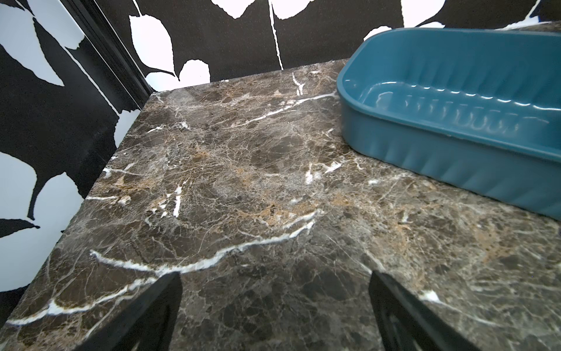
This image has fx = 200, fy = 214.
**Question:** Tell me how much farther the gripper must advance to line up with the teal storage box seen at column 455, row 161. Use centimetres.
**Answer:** Around 7.9 cm to go.

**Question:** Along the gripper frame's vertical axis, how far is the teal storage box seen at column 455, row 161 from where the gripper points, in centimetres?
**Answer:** Should be 2.4 cm up.

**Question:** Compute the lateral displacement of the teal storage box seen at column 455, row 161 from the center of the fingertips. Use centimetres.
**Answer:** 14.3 cm to the right to line up with the teal storage box seen at column 455, row 161.

